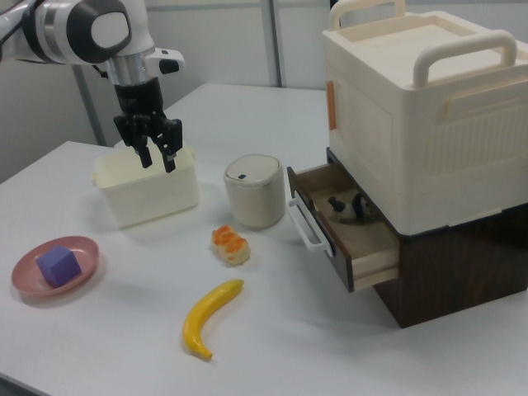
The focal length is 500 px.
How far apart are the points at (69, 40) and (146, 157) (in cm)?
29.9
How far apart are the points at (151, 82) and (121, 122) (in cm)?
11.2
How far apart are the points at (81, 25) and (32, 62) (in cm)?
14.7
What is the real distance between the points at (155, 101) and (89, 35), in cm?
18.0
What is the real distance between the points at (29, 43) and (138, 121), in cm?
21.9
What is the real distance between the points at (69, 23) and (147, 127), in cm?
23.2
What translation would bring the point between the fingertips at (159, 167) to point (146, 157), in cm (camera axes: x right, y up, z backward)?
-2.6, 2.1, -0.4
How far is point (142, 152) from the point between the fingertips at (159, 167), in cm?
4.3
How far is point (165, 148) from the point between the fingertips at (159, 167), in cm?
6.3
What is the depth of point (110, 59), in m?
0.804
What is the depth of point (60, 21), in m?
0.692
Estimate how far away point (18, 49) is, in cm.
74.4
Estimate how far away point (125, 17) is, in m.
0.748
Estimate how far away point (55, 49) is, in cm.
71.8
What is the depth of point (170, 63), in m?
0.832
